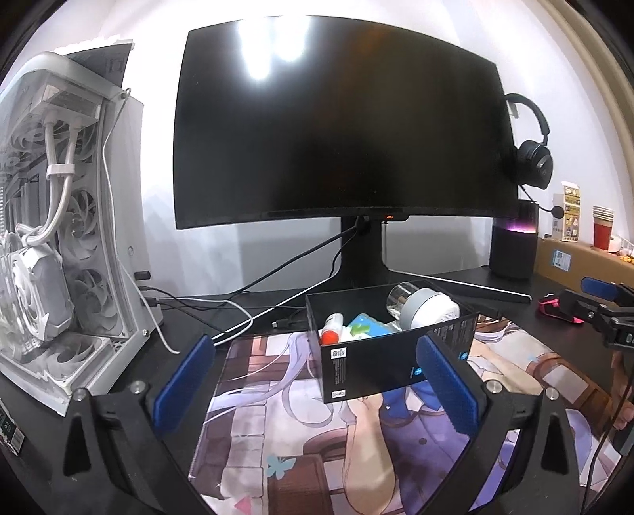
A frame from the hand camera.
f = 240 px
* **the spot at pixel 413,84 vs the spot at pixel 300,421 closest:** spot at pixel 300,421
* **the spot at pixel 472,226/the spot at pixel 446,298 farther from lens:** spot at pixel 472,226
* **depth at the spot at pixel 516,294 (centimetres):** 36.2
* **farther target (the spot at pixel 257,219, the spot at pixel 210,298):** spot at pixel 210,298
